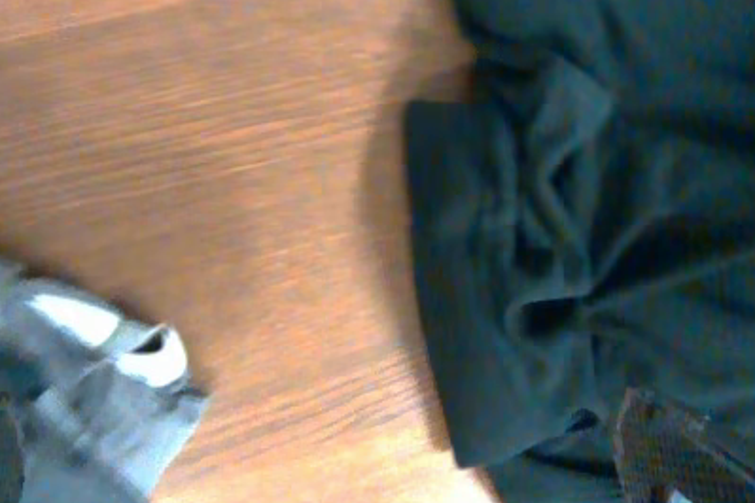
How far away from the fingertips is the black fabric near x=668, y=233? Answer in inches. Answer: Around 14.0 inches to the black fabric near x=668, y=233.
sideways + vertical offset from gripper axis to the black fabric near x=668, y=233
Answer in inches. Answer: Move the gripper 8.4 inches right and 4.4 inches down.
